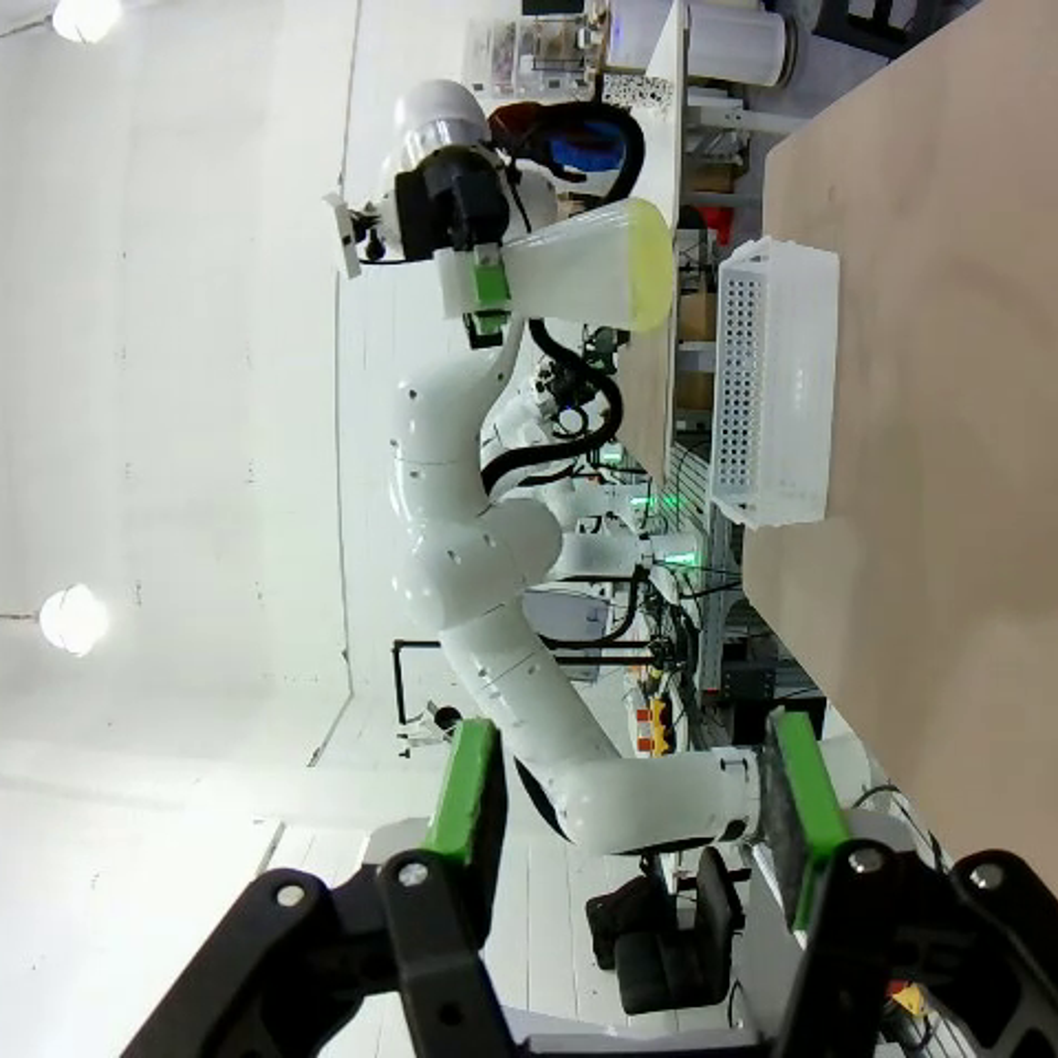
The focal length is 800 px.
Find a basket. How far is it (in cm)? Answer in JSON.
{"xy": [761, 435], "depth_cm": 92.3}
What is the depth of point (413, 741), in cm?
360.6
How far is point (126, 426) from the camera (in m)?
3.682
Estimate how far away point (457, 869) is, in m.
0.112
